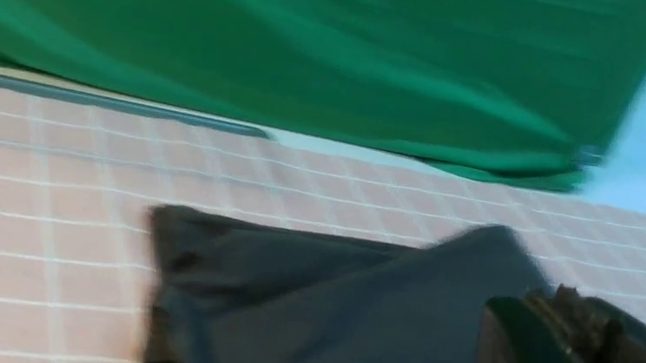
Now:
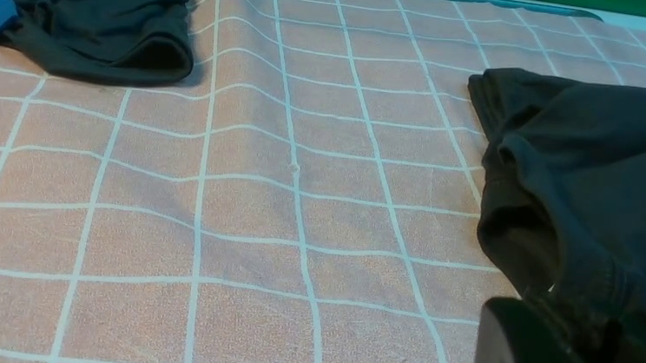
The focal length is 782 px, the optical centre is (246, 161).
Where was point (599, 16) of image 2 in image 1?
[271, 134]
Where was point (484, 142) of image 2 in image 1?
[155, 280]
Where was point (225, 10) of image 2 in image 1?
out of view
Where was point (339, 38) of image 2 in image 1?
[31, 160]
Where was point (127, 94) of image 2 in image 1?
out of view
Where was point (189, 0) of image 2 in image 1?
out of view
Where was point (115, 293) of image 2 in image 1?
out of view
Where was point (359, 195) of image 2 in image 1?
[29, 347]
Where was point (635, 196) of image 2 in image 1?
[264, 344]
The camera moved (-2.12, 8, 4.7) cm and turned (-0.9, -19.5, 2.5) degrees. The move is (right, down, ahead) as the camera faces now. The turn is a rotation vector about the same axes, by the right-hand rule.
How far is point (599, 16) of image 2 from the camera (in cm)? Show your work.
Same point in image 1: (271, 134)
Lens distortion: small
Corrected for the turn = (271, 134) rotated by (0.9, 19.5, -2.5) degrees = (550, 112)
Disparity in y = 112 - 16 = 96 px
Pixels from centre = 112 - 161 = -49 px
Depth = (focal length * move down - pixels from centre * move ahead) / disparity = (782 * 8 - (-49) * 4.7) / 96 = (6256 - (-230.3)) / 96 = 6486.3 / 96 = 67.6 cm
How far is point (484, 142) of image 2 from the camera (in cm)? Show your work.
Same point in image 1: (155, 280)
Lens distortion: small
Corrected for the turn = (155, 280) rotated by (0.9, 19.5, -2.5) degrees = (430, 268)
Disparity in y = 268 - 142 = 126 px
Pixels from centre = 268 - 161 = 107 px
Depth = (focal length * move down - pixels from centre * move ahead) / disparity = (782 * 8 - 107 * 4.7) / 126 = (6256 - 502.9) / 126 = 5753.1 / 126 = 45.7 cm
